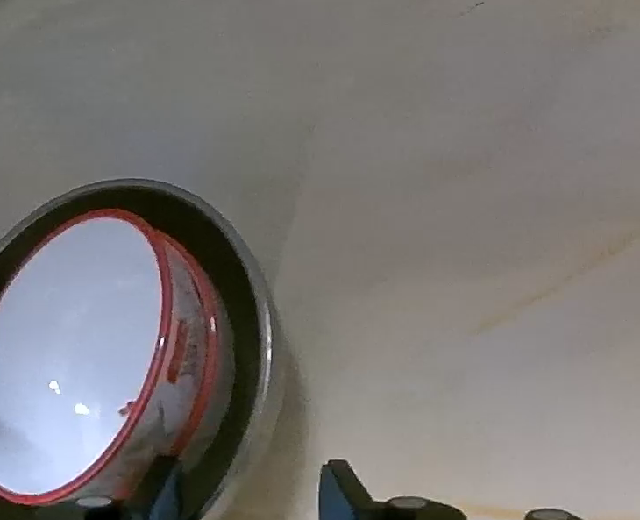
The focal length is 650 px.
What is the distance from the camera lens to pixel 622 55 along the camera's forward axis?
0.219 metres

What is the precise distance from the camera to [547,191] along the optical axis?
206mm

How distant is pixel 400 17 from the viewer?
0.847 feet

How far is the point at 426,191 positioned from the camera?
0.718 ft

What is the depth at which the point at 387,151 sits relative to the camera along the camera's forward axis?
0.231 m

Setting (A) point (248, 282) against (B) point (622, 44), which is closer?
(A) point (248, 282)

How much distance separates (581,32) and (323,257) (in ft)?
0.450

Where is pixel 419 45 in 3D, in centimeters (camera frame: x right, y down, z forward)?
(4.2, -8.7, 24.9)

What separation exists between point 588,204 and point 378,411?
0.097 meters

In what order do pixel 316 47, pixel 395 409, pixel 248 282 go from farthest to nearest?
pixel 316 47
pixel 395 409
pixel 248 282

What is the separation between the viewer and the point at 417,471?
17.8 cm

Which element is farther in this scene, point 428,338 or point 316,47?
point 316,47

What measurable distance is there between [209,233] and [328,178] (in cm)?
9.2

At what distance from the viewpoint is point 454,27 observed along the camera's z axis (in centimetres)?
24.7

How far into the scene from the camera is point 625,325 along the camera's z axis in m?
0.180

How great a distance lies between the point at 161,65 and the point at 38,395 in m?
0.196

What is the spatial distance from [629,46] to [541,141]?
0.197 ft

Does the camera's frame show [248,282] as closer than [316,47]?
Yes

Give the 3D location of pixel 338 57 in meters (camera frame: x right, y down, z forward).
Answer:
(0.009, -0.084, 0.257)

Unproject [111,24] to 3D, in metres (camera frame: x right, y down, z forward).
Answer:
(-0.109, -0.130, 0.318)

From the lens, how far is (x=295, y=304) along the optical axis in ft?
0.701

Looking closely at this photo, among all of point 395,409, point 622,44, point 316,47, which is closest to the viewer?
point 395,409

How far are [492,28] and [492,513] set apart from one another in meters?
0.181
